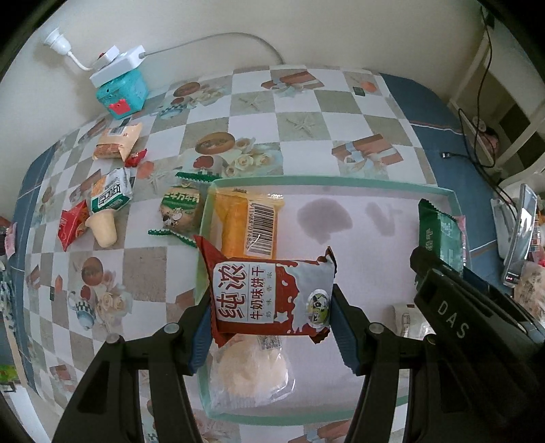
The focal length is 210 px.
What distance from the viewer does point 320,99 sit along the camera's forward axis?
0.880ft

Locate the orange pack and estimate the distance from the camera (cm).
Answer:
(247,223), 16.3 cm

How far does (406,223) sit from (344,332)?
18.2 cm

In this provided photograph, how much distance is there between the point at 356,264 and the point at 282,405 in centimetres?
16.0

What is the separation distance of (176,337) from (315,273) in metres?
0.07

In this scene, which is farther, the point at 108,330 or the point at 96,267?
the point at 96,267

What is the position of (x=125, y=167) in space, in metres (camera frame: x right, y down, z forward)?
(-0.199, -0.091, 0.224)

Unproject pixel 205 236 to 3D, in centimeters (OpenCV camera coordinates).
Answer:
(-5.9, 0.2, 18.1)

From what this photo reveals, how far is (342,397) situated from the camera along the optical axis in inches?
6.04

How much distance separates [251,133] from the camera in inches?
9.77

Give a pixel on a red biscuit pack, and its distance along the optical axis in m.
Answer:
(269, 296), 0.100 m

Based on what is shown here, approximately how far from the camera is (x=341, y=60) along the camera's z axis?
295 mm

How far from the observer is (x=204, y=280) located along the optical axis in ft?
0.55

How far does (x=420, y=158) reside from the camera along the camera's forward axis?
23.2 cm

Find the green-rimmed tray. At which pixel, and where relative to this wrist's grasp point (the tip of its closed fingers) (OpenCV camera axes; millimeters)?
(341, 180), offset (69, -88, 65)

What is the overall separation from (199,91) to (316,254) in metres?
0.33

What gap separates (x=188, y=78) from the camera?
0.998ft

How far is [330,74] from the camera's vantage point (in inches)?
11.19

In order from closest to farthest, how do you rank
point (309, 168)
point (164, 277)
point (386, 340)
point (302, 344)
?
point (386, 340), point (302, 344), point (164, 277), point (309, 168)

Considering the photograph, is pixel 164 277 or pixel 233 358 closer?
pixel 233 358
